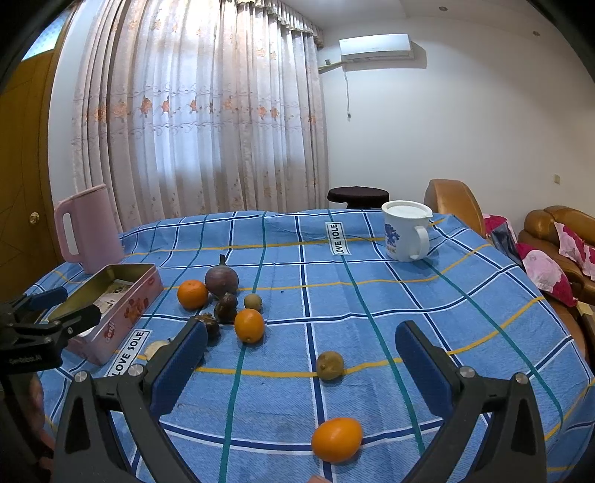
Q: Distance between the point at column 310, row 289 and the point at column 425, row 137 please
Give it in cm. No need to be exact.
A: approx 242 cm
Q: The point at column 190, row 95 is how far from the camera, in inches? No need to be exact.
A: Close to 41 in.
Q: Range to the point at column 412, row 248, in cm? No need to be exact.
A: I'd say 38 cm.
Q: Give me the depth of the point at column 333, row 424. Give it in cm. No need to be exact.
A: Close to 13 cm.
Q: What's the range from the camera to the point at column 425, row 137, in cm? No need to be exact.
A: 190 cm, roughly.
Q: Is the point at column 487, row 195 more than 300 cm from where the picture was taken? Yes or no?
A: No.
